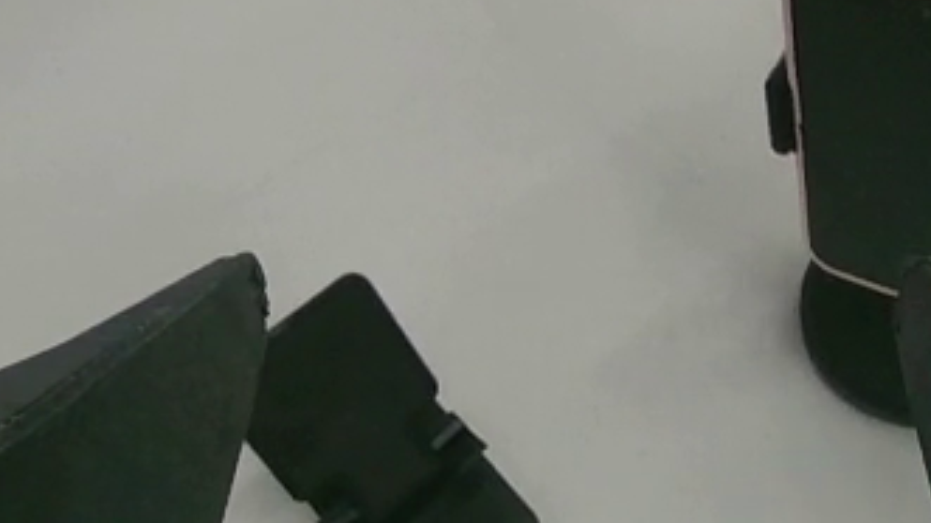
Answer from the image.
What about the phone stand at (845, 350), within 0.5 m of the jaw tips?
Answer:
yes
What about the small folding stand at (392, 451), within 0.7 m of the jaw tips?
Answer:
yes
